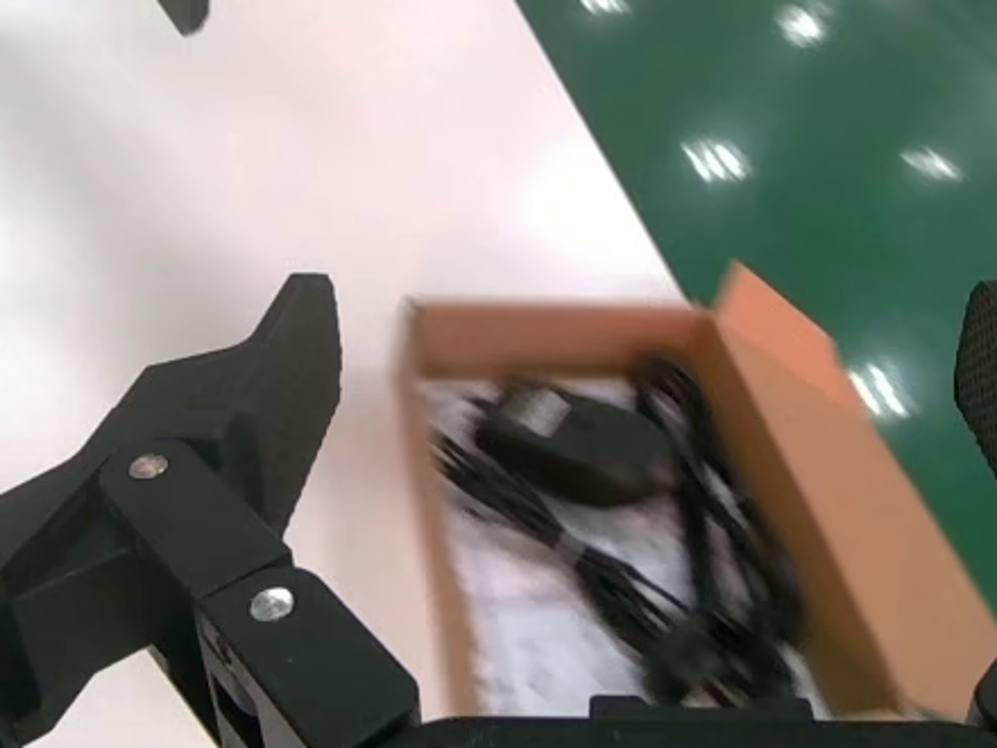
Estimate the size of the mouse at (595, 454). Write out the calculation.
Actual size ≈ 10.3 cm
Opposite edges: (478, 419), (675, 478)
Apparent size = sqrt((675 - 478)^2 + (478 - 419)^2) = 206 px
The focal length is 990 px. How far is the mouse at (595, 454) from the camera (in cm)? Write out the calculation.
Distance = focal length * actual size / apparent size = 990 * 10.3 / 206 = 49.5 cm
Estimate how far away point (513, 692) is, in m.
0.413
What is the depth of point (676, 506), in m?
0.497
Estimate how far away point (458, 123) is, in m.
0.766
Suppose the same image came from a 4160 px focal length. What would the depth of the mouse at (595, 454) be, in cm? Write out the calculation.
Distance = focal length * actual size / apparent size = 4160 * 10.3 / 206 = 208.0 cm
